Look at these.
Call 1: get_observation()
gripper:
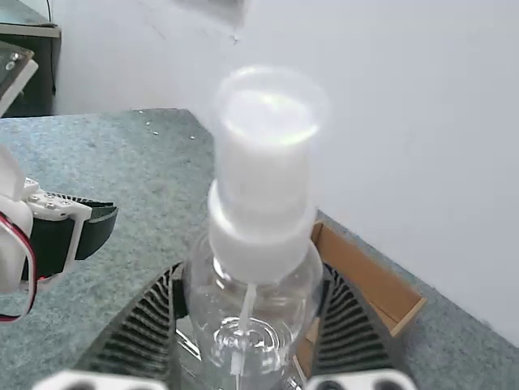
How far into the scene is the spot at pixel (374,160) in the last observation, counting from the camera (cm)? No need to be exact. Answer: 51
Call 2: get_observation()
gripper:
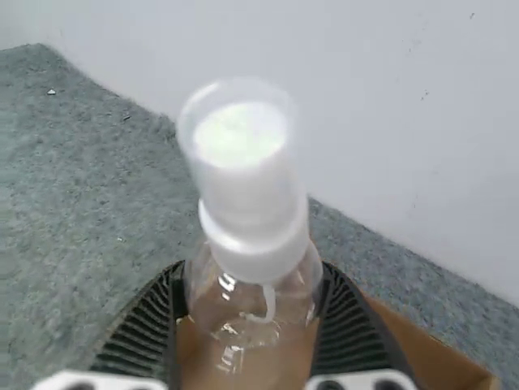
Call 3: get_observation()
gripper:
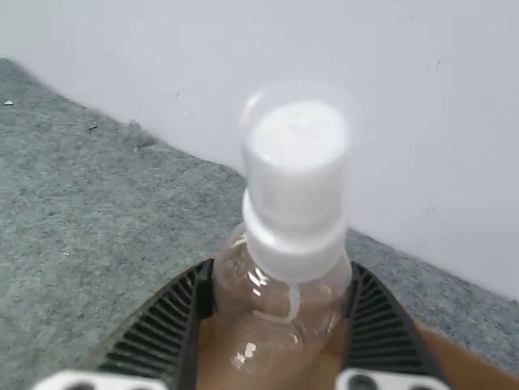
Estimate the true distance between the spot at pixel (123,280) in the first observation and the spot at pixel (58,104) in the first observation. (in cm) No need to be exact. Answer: 103
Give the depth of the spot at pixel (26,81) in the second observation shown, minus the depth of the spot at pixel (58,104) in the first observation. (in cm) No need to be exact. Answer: -74
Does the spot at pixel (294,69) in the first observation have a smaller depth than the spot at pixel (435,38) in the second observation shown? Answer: Nope.
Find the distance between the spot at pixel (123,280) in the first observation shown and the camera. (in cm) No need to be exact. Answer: 37
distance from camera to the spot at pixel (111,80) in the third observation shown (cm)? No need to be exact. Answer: 35
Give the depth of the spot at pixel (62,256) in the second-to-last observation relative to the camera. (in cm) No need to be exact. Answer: 27
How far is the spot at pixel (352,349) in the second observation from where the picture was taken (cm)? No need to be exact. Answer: 9
